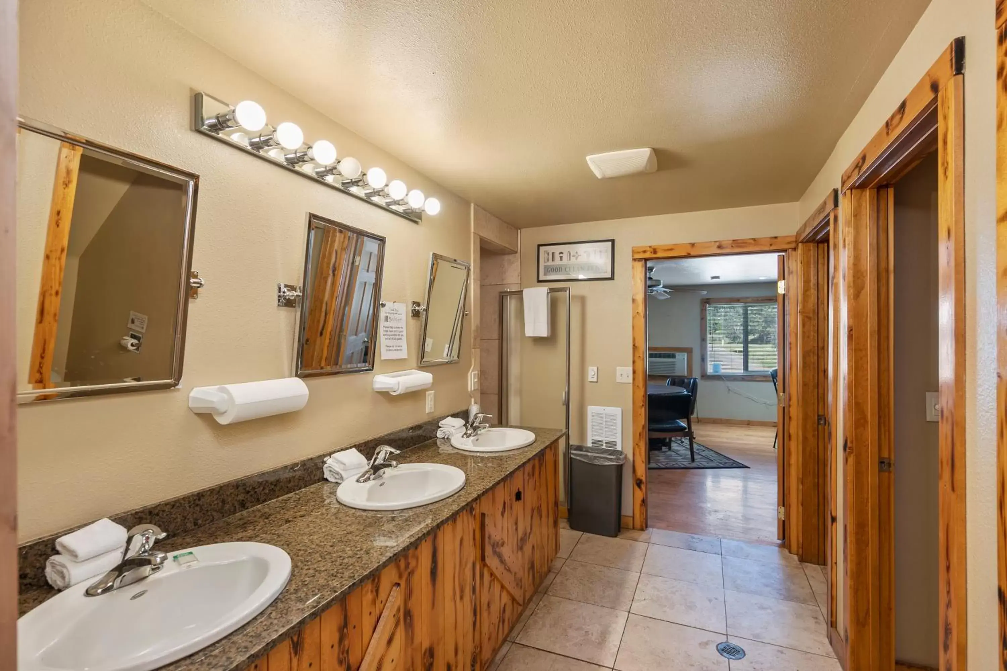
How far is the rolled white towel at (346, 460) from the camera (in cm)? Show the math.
Endpoints: (324, 460), (366, 459)
Physical size: about 16.5 cm
Size in pixels = sqrt((366 - 324)^2 + (460 - 459)^2) = 42 px
Focal length: about 470 px
Depth = focal length * physical size / size in pixels = 470 * 16.5 / 42 = 184.6 cm
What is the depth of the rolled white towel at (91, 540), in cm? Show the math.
Endpoints: (59, 552), (126, 528)
Physical size: about 16.3 cm
Size in pixels = sqrt((126 - 59)^2 + (552 - 528)^2) = 71 px
Depth = focal length * physical size / size in pixels = 470 * 16.3 / 71 = 107.9 cm
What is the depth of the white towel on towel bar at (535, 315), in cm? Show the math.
Endpoints: (535, 287), (536, 337)
Physical size: about 37.1 cm
Size in pixels = sqrt((536 - 535)^2 + (337 - 287)^2) = 50 px
Depth = focal length * physical size / size in pixels = 470 * 37.1 / 50 = 348.7 cm
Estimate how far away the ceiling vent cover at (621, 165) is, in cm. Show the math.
Endpoints: (589, 167), (656, 158)
Physical size: about 31.8 cm
Size in pixels = sqrt((656 - 589)^2 + (167 - 158)^2) = 68 px
Depth = focal length * physical size / size in pixels = 470 * 31.8 / 68 = 219.8 cm
